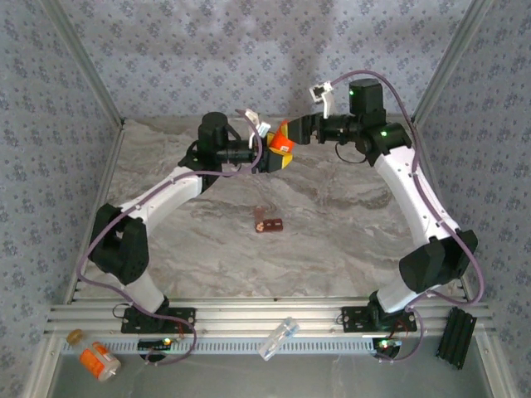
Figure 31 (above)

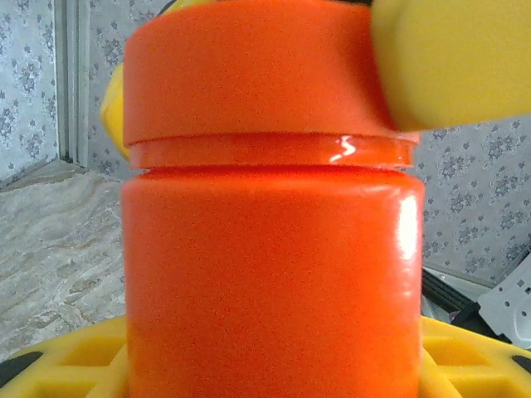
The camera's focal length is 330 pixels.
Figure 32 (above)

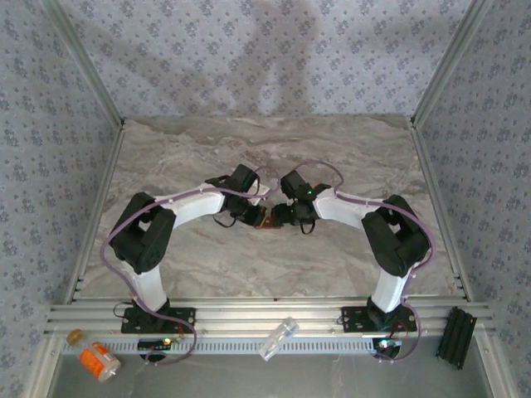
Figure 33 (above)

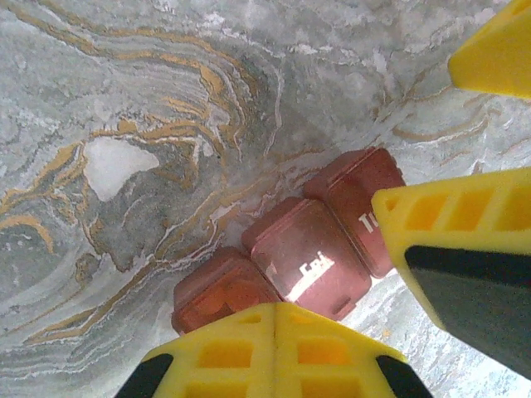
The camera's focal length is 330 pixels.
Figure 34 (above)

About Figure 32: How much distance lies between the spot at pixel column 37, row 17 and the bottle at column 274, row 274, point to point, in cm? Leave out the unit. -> 69.2
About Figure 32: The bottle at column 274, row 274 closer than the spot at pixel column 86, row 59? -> yes
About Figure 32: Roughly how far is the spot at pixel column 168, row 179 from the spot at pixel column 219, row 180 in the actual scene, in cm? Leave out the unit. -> 0.9
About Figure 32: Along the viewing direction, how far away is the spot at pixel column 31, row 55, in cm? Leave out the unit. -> 54.3
